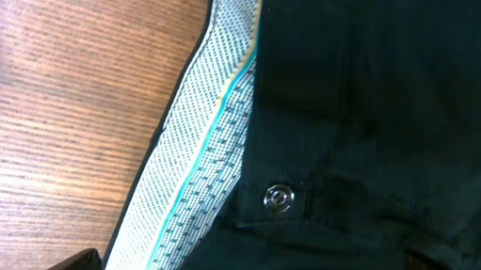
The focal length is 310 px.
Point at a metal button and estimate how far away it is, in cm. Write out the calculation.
Location: (278, 200)
Opposite edges: (274, 209), (284, 185)
Apparent span = √((284 − 274)² + (209 − 185)²) = 26 px
Actual span ≈ 1.4 cm
Depth = focal length × actual span / apparent span = 310 × 1.4 / 26 = 16.7 cm
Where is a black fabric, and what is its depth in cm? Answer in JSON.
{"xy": [401, 127], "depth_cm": 16.9}
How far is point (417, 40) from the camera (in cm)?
15.0
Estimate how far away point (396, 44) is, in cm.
14.8
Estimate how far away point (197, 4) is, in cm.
12.0
